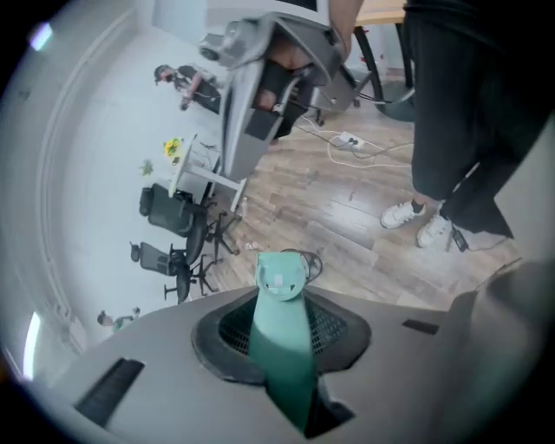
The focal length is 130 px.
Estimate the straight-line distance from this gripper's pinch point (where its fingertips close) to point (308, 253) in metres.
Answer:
0.781

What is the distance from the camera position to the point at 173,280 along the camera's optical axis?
2.071m

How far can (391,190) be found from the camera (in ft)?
2.093

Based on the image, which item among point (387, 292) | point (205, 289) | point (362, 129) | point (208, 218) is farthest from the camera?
point (208, 218)

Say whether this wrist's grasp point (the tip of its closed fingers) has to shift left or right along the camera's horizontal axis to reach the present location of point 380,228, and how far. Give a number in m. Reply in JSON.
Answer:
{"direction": "right", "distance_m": 0.587}

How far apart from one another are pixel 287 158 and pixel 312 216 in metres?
0.665

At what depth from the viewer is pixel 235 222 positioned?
1523mm

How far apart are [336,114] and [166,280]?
364.0cm

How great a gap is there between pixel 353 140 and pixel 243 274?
1.560 metres

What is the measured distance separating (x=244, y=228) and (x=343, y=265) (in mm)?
1034

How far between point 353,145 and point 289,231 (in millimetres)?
837

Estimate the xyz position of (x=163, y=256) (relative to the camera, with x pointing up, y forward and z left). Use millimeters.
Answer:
(-451, 1354, 1495)

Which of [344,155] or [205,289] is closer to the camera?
[344,155]

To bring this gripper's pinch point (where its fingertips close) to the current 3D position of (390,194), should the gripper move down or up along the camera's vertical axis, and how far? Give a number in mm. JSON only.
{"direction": "up", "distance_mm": 217}

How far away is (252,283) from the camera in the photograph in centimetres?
115.8

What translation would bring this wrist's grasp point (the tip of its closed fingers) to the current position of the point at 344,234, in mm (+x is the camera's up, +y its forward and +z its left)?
(-28, 663, -411)

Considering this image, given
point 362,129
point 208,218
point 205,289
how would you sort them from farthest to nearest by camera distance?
point 208,218, point 205,289, point 362,129

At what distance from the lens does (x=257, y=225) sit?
1.272m

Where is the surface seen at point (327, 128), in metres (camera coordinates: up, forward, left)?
(0.837, 0.991, -0.441)

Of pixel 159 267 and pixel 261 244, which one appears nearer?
pixel 261 244

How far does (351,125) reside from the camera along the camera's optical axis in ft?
2.807

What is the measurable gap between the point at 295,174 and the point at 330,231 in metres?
0.589

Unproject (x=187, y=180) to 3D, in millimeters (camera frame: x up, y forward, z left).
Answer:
(720, 1978, 1589)

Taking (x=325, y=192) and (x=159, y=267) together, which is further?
(x=159, y=267)

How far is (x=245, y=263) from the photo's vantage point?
127.3 centimetres

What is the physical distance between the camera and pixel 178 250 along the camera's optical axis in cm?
123.7

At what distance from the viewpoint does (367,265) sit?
0.653 m
